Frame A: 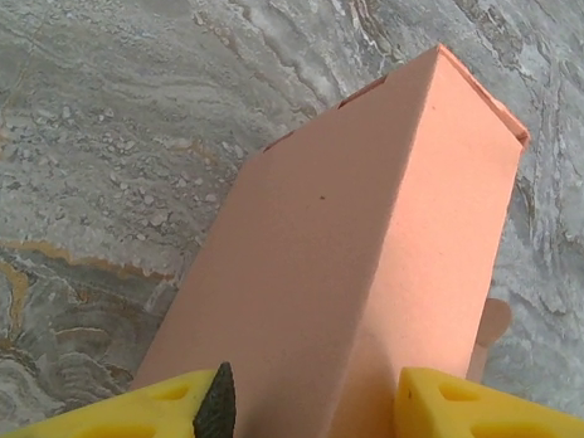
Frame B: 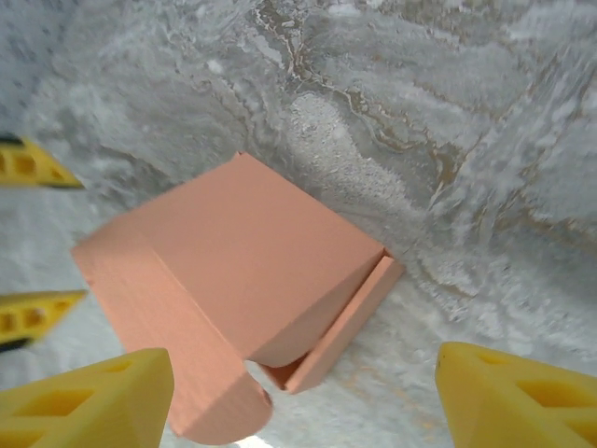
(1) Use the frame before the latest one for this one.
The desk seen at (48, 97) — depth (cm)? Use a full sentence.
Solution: Along the camera's viewing axis, the desk seen at (48, 97) is 16 cm out.
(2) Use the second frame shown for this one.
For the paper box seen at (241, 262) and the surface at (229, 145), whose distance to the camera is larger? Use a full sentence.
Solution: From the camera's viewpoint, the farther of the paper box seen at (241, 262) and the surface at (229, 145) is the surface at (229, 145).
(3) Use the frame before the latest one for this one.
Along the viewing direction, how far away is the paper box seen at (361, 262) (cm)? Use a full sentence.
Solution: From where the picture was taken, the paper box seen at (361, 262) is about 10 cm away.
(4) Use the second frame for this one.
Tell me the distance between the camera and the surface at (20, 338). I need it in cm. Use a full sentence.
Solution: Measured from the camera, the surface at (20, 338) is 20 cm away.
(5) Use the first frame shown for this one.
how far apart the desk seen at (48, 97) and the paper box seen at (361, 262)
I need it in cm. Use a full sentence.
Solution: The straight-line distance between the desk seen at (48, 97) and the paper box seen at (361, 262) is 12 cm.
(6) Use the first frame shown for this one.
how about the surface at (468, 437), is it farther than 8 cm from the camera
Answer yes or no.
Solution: no
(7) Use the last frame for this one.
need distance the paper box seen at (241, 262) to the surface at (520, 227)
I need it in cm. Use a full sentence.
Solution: The direct distance between the paper box seen at (241, 262) and the surface at (520, 227) works out to 17 cm.
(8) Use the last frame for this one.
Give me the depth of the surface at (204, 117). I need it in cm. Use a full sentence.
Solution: The camera sees the surface at (204, 117) at a depth of 40 cm.
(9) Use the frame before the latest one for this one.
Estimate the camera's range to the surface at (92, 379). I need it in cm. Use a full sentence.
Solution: The camera sees the surface at (92, 379) at a depth of 15 cm.
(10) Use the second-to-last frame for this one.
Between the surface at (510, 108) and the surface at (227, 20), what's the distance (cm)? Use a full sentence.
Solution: As the crow flies, the surface at (510, 108) to the surface at (227, 20) is 24 cm.
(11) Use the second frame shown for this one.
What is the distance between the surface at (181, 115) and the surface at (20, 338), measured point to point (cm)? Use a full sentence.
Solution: The segment joining the surface at (181, 115) and the surface at (20, 338) has a length of 29 cm.
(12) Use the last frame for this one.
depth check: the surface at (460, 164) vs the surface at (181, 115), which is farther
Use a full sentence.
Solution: Of the surface at (460, 164) and the surface at (181, 115), the more distant from the viewpoint is the surface at (181, 115).
